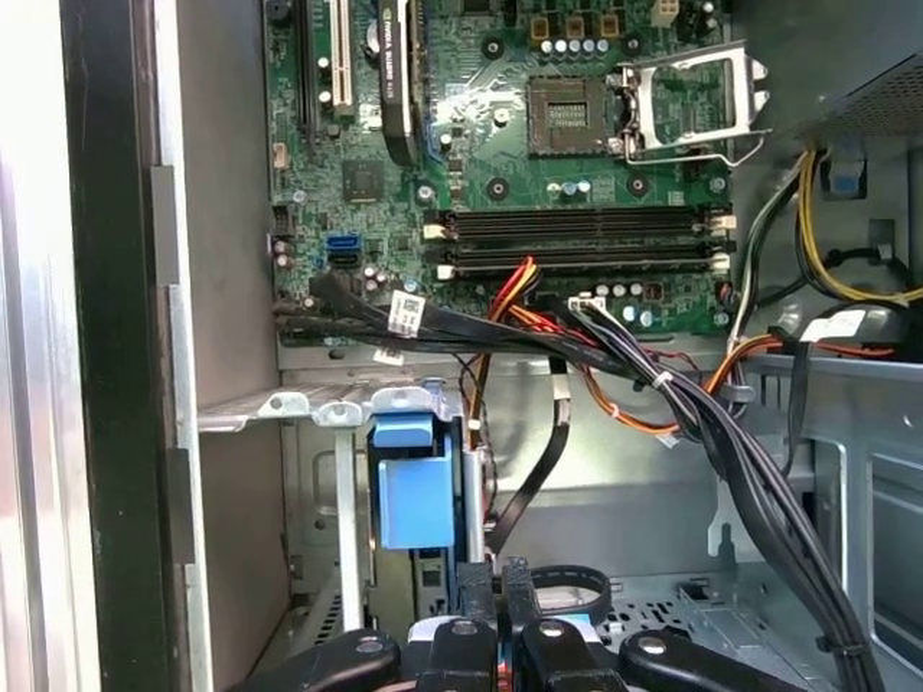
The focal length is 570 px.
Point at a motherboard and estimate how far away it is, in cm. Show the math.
Pixel: (447, 147)
Opposite edges: (271, 168), (726, 168)
Apparent span = 726 - 271 = 455 px
Real span ≈ 24.1 cm
Distance from the camera = focal length × real span / apparent span = 570 × 24.1 / 455 = 30.2 cm
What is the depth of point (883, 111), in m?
0.245
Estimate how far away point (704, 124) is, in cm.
29.9
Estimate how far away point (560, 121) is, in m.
0.302
